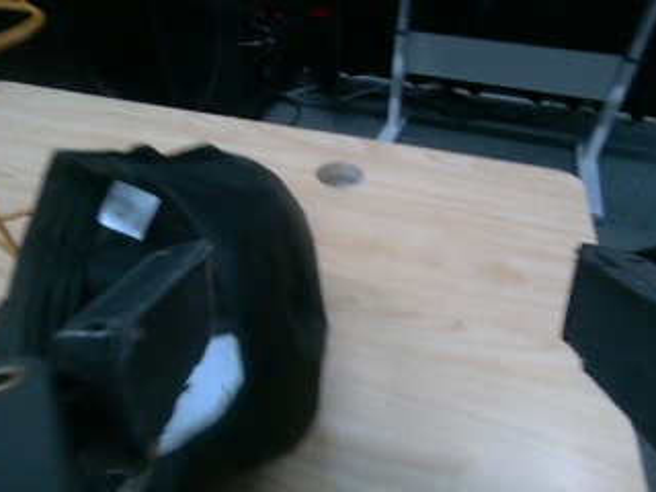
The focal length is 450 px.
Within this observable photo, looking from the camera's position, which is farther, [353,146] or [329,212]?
[353,146]

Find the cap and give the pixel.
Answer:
(238, 247)

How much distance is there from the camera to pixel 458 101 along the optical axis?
2.047 m

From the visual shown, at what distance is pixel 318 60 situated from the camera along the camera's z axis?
187.5 cm

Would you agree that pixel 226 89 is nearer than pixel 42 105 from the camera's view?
No

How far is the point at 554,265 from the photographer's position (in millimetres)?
367

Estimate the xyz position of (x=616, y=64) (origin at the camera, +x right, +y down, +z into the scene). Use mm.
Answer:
(954, -601, 1429)

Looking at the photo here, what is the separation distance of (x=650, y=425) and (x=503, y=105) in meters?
2.205

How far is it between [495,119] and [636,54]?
0.610m

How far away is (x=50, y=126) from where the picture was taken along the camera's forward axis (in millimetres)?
556

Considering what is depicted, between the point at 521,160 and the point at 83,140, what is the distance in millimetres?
1546

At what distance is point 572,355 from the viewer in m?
0.299

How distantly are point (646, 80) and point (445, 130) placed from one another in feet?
2.866

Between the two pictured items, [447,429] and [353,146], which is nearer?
[447,429]

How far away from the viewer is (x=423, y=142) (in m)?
1.766

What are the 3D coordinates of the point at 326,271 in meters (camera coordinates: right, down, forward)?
(0.000, 0.021, 0.363)

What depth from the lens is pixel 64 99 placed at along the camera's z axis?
0.615 m

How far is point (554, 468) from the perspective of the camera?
0.797 feet
